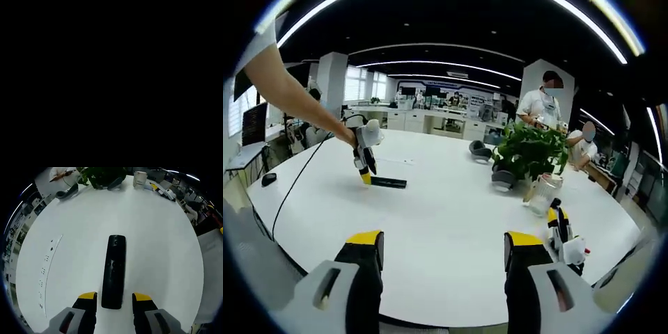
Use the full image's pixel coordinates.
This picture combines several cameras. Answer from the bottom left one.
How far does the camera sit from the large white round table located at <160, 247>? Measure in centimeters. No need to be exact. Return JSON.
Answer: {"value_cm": 17}
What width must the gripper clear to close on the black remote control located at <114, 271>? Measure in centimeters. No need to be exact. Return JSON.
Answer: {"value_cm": 4}
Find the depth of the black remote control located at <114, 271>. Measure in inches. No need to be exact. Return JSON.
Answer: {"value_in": 5}
